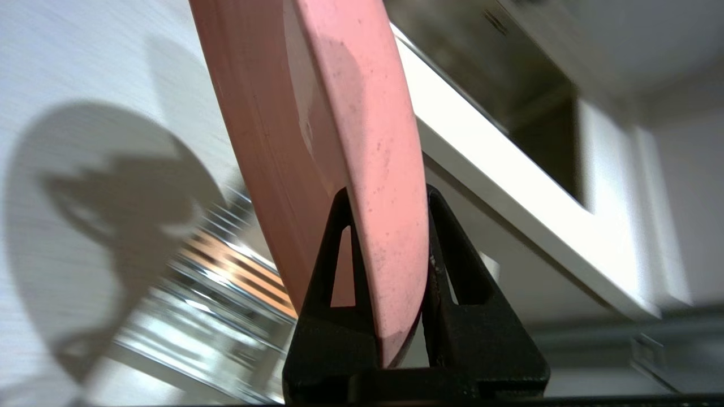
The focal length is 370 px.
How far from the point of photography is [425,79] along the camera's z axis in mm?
488
